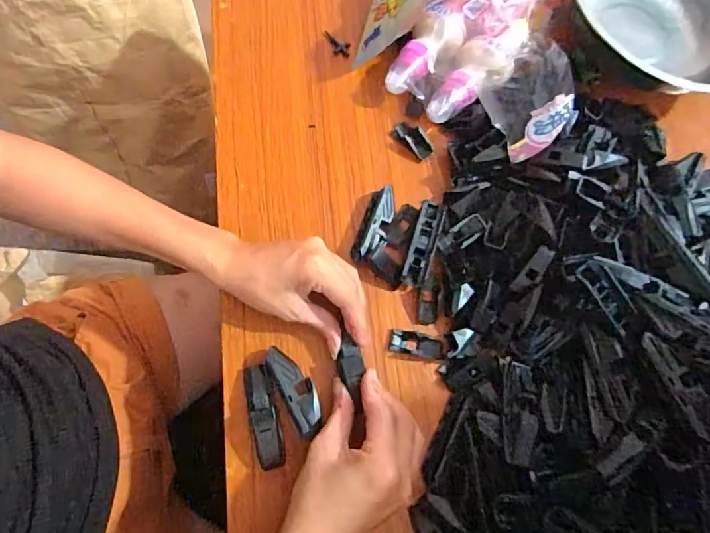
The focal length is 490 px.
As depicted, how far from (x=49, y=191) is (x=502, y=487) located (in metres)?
0.38

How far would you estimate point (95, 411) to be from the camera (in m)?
0.42

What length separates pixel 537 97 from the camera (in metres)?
0.41

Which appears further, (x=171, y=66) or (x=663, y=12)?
(x=171, y=66)

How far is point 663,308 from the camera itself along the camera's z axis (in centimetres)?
36.9

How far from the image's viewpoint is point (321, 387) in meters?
0.39

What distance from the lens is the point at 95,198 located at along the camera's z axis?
33.8cm

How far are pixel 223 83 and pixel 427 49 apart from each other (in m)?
0.19

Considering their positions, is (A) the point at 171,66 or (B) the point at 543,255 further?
(A) the point at 171,66

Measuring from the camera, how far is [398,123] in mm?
462

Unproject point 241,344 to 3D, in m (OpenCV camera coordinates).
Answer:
(-0.093, 0.062, 0.392)

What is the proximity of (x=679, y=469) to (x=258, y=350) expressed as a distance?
0.29 meters

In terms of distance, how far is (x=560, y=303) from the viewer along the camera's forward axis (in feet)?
1.29

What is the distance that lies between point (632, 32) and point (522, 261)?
29.2 centimetres

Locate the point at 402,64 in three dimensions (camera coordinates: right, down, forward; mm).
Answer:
(42, -185, 439)

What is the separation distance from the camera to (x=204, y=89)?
0.74 meters

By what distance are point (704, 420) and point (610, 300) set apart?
88 millimetres

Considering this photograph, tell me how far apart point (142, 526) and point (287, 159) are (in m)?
0.37

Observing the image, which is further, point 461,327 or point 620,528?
point 461,327

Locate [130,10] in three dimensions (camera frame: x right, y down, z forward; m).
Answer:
(-0.289, -0.329, 0.577)

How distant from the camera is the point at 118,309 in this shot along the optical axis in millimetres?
551

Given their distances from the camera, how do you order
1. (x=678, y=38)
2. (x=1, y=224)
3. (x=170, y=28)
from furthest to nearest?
(x=1, y=224), (x=170, y=28), (x=678, y=38)

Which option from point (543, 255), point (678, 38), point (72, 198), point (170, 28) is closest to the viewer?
point (72, 198)
